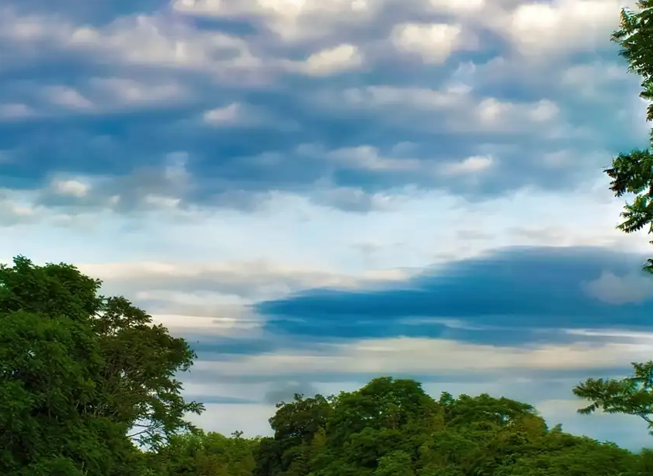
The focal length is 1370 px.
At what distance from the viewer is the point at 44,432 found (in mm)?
49976

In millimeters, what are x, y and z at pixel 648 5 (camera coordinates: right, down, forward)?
(5203, -3751, 22017)

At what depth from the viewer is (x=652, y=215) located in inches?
861

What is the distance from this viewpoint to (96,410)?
57481 millimetres

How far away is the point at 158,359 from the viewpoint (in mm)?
61516

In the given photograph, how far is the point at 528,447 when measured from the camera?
7697 centimetres

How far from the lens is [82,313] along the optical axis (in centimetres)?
5710

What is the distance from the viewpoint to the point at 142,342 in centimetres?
6229

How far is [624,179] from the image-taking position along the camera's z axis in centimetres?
2258

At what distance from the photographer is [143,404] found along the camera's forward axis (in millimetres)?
59631
